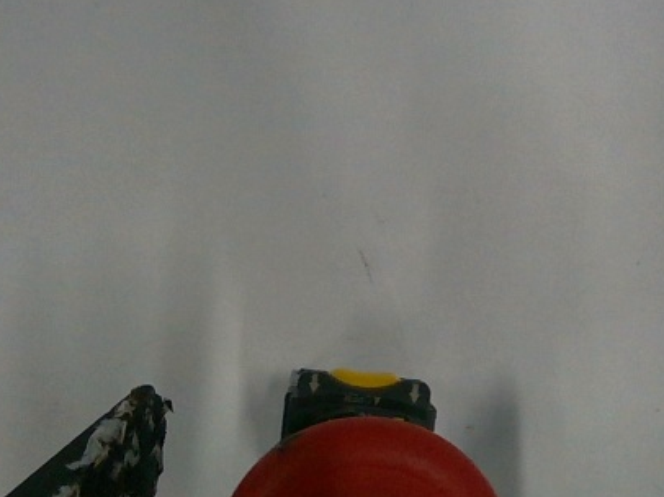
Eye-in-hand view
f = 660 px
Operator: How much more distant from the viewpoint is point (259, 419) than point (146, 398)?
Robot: 5.8 cm
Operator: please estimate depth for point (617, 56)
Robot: 16.0 cm
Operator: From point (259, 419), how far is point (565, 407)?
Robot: 7.0 cm
